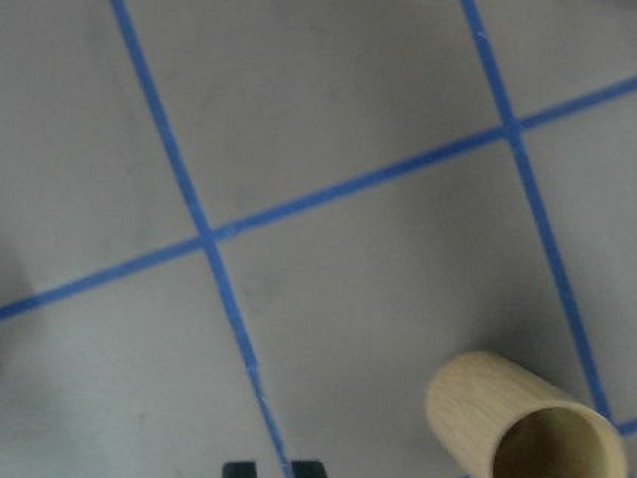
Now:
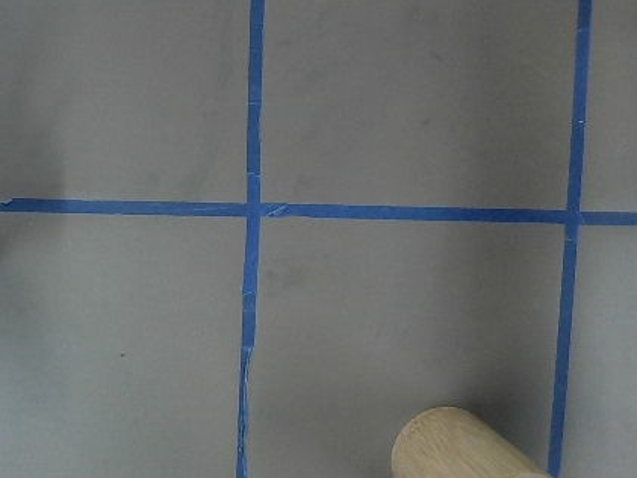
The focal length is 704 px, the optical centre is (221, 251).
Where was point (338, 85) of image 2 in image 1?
[238, 95]
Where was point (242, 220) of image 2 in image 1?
[201, 251]
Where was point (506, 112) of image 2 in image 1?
[406, 56]
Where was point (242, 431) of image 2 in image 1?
[278, 445]
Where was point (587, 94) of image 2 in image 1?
[479, 6]
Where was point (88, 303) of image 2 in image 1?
[92, 379]
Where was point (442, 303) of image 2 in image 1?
[418, 256]
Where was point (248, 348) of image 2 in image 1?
[254, 367]
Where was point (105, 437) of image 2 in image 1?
out of view
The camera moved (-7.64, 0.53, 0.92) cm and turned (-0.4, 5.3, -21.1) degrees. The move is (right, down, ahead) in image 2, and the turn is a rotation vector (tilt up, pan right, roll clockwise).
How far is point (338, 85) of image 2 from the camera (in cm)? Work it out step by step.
In image 1: (238, 95)
Lens distortion: small
With the camera's turn undone = (238, 95) rotated by (0.4, -5.3, 21.1) degrees = (230, 95)
Shift in x = 230 - 338 = -108 px
Pixels from centre = 230 - 221 = 9 px
Depth = (focal length * move right - pixels from centre * move ahead) / shift = (704 * (-7.64) - 9 * 0.92) / (-108) = (-5378.56 - 8.28) / (-108) = -5386.84 / (-108) = 49.9 cm
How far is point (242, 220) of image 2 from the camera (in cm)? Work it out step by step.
In image 1: (201, 251)
Lens distortion: small
With the camera's turn undone = (201, 251) rotated by (0.4, -5.3, 21.1) degrees = (139, 227)
Shift in x = 139 - 242 = -103 px
Pixels from centre = 139 - 221 = -82 px
Depth = (focal length * move right - pixels from centre * move ahead) / shift = (704 * (-7.64) - (-82) * 0.92) / (-103) = (-5378.56 - (-75.44)) / (-103) = -5303.12 / (-103) = 51.5 cm
